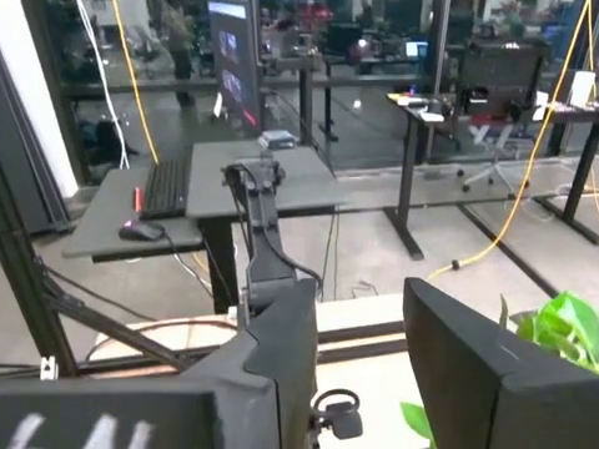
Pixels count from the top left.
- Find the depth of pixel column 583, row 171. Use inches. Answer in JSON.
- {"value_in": 111.7}
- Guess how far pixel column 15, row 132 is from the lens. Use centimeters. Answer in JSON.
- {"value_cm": 284.9}
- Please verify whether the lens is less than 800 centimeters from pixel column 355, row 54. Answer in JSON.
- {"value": true}
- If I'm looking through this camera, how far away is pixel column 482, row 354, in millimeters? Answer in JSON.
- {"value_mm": 63}
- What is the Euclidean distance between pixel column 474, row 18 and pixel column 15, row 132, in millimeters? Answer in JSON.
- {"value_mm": 3828}
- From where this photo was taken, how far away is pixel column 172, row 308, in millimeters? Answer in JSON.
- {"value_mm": 2276}
